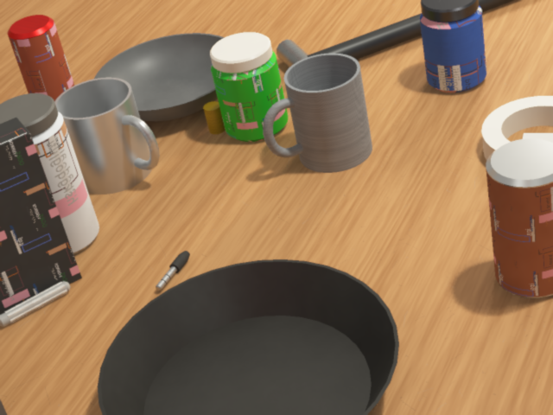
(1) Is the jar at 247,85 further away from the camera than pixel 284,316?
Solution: yes
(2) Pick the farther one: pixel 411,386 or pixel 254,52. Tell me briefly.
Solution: For pixel 411,386 versus pixel 254,52, the deeper object is pixel 254,52.
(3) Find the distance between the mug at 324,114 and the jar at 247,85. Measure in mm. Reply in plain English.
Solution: Straight-line distance, the mug at 324,114 to the jar at 247,85: 109 millimetres.
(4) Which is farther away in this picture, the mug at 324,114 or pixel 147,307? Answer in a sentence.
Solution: Between the mug at 324,114 and pixel 147,307, the one lying at greater depth is the mug at 324,114.
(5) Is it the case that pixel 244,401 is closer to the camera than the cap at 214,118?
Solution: yes
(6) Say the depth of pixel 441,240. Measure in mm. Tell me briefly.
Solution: The picture puts pixel 441,240 at a depth of 1039 millimetres.
